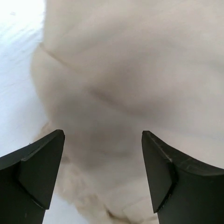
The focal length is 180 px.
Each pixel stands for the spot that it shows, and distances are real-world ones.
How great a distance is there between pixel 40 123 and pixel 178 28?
0.17 m

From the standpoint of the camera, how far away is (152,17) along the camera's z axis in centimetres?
16.6

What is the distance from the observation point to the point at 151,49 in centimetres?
17.7

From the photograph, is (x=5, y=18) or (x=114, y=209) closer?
(x=5, y=18)

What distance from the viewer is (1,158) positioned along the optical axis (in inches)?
3.48

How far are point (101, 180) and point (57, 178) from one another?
0.06 meters

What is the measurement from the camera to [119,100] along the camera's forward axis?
19.3 centimetres

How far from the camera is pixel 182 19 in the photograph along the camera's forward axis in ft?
0.56

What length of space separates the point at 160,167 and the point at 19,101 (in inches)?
5.78

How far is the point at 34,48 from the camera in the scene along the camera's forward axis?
0.16 metres

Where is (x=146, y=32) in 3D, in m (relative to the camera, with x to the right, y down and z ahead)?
(0.032, -0.073, 0.170)

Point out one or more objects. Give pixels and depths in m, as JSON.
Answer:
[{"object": "cloth", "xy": [149, 70], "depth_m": 0.185}]

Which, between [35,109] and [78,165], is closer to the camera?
[35,109]

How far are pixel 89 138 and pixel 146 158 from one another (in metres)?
0.09

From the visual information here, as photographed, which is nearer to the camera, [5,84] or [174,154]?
[174,154]

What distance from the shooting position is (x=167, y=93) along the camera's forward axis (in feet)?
0.65

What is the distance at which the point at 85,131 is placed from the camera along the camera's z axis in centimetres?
20.3

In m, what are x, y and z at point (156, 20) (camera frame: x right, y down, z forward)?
(0.041, -0.084, 0.168)
